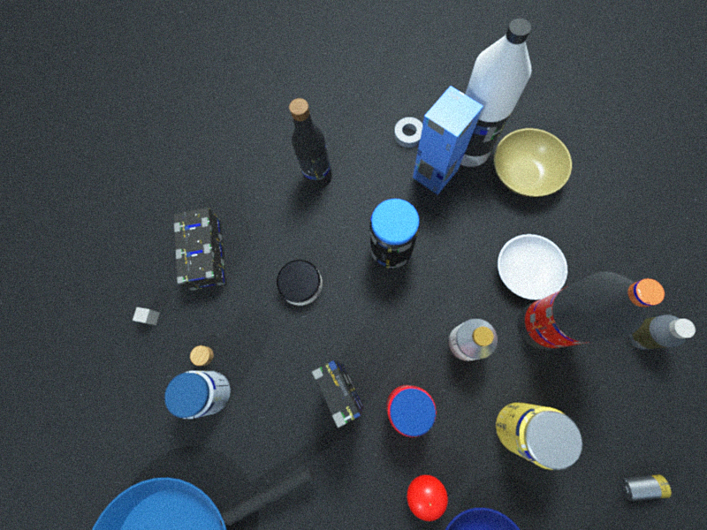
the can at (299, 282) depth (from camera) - 77cm
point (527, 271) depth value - 78cm
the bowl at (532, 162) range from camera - 84cm
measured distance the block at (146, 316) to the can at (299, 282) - 30cm
